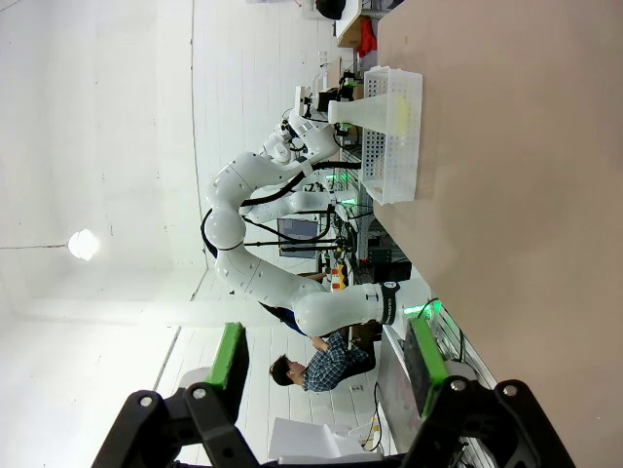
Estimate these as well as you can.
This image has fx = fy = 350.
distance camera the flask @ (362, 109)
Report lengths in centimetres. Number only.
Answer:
74.5
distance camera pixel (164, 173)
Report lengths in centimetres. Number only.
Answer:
407.0
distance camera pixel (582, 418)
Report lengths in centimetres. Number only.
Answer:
24.1
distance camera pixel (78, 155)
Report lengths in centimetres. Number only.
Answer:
366.8
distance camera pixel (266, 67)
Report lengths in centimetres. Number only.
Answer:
389.1
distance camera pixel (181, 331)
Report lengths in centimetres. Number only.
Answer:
348.0
